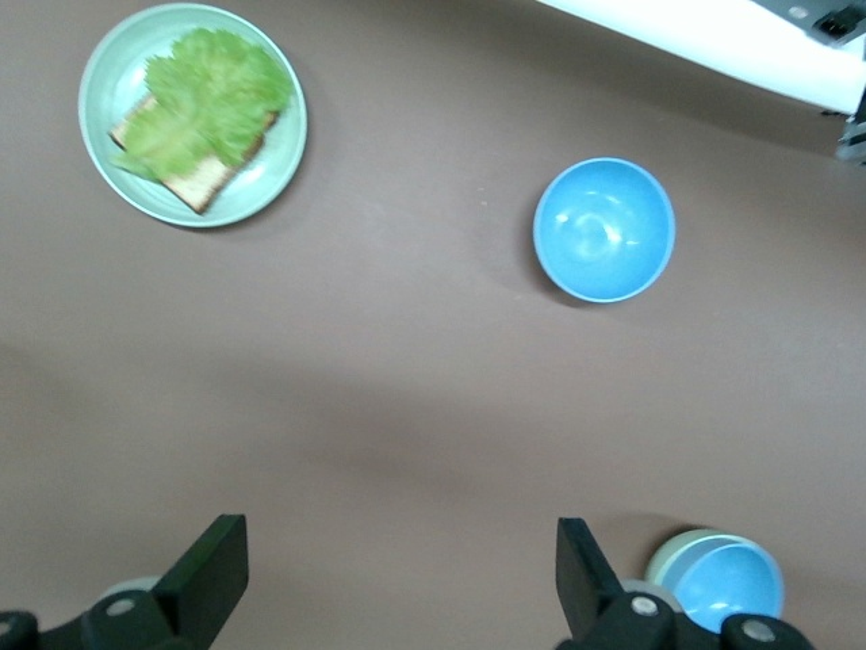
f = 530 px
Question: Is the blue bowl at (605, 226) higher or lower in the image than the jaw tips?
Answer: higher

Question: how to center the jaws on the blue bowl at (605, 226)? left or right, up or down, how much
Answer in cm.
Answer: 18.2 right; 13.6 up

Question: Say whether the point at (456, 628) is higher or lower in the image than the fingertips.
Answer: lower

